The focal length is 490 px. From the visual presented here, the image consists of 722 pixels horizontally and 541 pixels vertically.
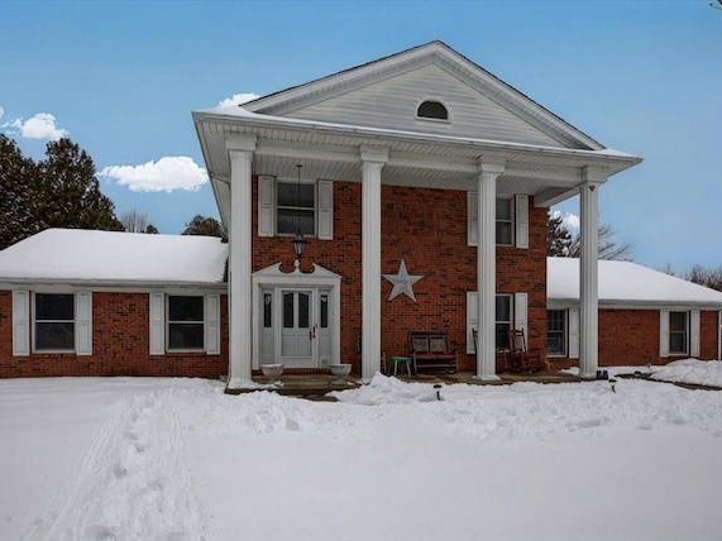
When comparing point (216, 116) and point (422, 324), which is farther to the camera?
point (422, 324)

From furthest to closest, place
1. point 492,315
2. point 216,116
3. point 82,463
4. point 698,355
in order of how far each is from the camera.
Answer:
point 698,355 > point 492,315 > point 216,116 > point 82,463

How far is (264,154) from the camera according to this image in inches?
415

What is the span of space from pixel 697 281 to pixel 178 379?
48.9 meters

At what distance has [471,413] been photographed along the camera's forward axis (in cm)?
754

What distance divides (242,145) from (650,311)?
46.9 ft

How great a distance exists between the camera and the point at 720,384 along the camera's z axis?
11437 millimetres

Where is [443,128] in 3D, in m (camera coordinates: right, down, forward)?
(2.01, -3.48, 12.05)

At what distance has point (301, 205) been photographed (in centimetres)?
1266

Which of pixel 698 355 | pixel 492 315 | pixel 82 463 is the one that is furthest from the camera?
pixel 698 355

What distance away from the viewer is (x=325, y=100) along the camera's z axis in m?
11.4

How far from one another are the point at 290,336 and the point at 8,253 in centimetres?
827

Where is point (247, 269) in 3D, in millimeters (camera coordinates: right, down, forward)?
(-2362, -13, 10157)

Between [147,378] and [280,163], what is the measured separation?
6388 mm

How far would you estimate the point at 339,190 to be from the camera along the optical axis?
42.0ft

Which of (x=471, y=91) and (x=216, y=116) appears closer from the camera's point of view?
(x=216, y=116)

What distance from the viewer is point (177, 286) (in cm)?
1304

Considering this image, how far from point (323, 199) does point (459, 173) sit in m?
3.47

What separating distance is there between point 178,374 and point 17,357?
398cm

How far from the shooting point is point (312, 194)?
41.8 feet

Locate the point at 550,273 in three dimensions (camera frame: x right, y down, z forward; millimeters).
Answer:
(6760, 112, 17631)

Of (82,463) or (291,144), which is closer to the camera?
(82,463)

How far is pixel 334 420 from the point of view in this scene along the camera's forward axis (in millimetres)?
7213
